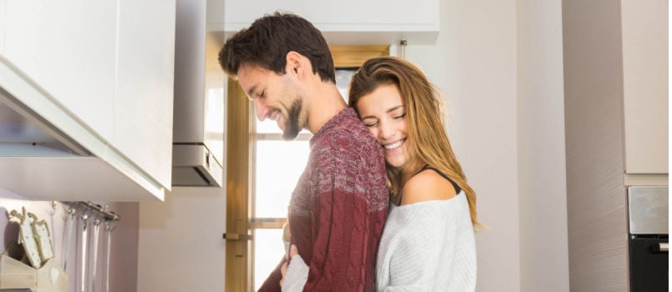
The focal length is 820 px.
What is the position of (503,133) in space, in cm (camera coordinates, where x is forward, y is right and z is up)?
(360, 74, 6)

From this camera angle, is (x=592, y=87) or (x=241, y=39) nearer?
(x=241, y=39)

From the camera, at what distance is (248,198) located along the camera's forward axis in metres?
3.64

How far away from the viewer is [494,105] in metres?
3.62

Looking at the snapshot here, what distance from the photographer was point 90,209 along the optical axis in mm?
2473

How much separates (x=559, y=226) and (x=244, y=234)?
1.35 metres

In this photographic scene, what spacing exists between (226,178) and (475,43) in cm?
126

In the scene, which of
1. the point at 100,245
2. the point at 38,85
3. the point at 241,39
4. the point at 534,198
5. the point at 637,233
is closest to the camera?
the point at 38,85

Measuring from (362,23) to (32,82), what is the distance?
8.60 feet

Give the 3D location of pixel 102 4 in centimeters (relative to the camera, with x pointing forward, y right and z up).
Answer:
(113, -32, 20)

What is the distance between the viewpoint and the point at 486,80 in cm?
363

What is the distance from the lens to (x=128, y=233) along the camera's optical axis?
3373mm

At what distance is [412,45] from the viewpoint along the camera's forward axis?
11.9ft

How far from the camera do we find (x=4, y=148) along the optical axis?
1.29 m

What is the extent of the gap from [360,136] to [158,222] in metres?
2.24

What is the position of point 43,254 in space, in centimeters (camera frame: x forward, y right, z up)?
(189, -68, -25)

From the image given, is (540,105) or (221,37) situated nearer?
(221,37)

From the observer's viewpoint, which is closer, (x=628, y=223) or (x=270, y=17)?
(x=270, y=17)

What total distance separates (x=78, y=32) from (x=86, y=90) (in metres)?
0.09

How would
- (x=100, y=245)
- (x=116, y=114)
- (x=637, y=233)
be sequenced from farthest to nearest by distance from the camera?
(x=100, y=245) → (x=637, y=233) → (x=116, y=114)

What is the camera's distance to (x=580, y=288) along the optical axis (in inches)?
112

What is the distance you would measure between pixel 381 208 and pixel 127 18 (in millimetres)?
603

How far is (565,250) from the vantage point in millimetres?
3043
